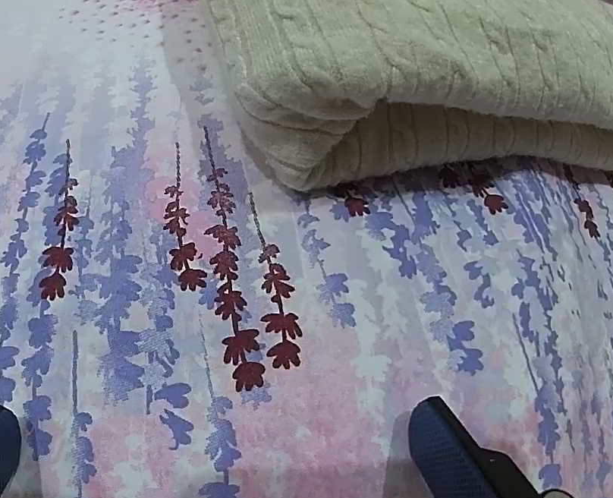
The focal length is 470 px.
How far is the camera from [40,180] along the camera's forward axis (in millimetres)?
136

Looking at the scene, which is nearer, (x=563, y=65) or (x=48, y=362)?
(x=48, y=362)

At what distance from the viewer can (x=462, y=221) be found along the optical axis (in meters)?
0.15

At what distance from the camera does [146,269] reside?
125mm

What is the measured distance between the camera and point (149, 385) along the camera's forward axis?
10.9 centimetres

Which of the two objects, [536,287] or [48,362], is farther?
[536,287]

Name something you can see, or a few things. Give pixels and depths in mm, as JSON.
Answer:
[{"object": "flowered bedspread", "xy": [96, 267], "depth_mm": 123}, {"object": "folded cream knit sweater", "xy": [415, 32], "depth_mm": 117}]

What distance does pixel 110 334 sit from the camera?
0.11 m

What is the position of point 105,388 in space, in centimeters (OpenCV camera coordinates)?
(-5.0, 3.5, 10.6)

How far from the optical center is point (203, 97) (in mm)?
166

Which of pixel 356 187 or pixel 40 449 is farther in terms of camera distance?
pixel 356 187

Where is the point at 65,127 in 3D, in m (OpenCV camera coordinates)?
(-0.085, -0.045, 0.150)

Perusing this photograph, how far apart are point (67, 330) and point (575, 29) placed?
200 millimetres

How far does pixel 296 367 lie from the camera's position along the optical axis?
11.8 cm

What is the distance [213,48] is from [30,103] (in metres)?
0.08

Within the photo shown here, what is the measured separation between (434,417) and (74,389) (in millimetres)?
88

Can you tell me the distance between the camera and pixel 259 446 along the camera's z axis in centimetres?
10.6
